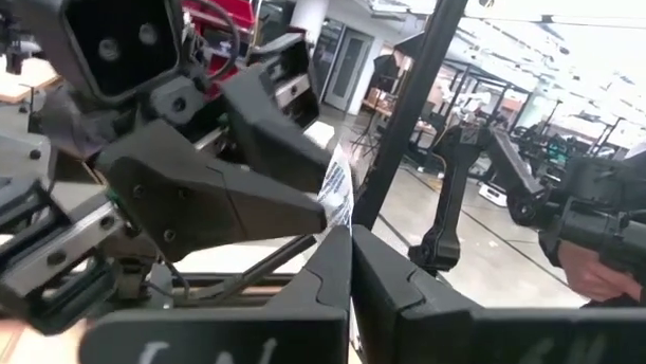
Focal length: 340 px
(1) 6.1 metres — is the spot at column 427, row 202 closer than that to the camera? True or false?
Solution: true
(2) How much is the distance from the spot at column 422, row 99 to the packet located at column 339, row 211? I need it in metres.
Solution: 0.47
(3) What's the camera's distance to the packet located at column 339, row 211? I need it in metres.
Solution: 0.12
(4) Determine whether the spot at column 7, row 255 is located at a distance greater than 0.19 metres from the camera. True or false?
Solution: false
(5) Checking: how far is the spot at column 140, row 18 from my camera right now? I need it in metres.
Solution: 0.15
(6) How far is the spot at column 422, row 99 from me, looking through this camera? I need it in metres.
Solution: 0.54
